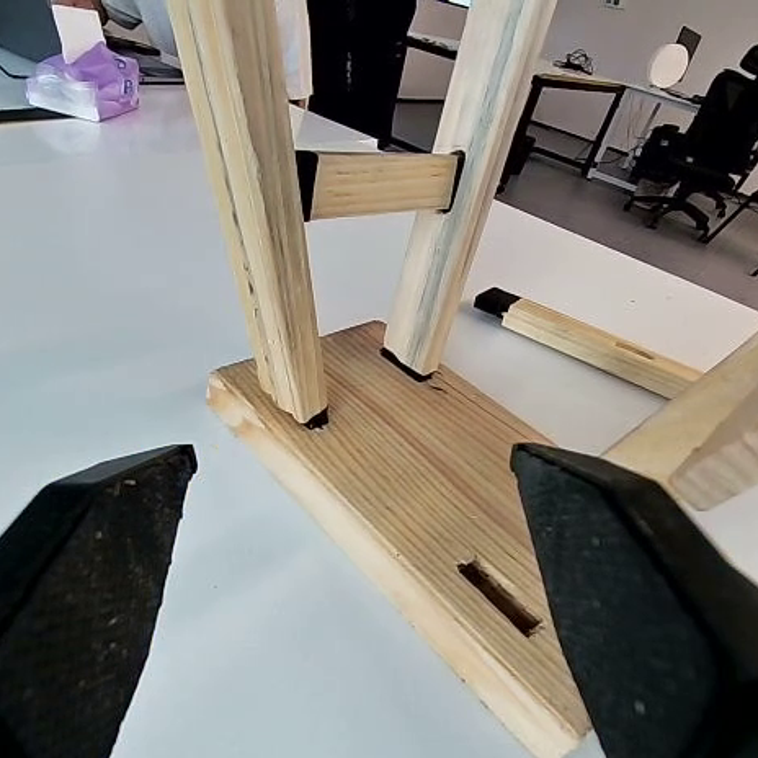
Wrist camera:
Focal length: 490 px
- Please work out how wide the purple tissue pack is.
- 7.3 cm
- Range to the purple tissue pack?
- 60.2 cm
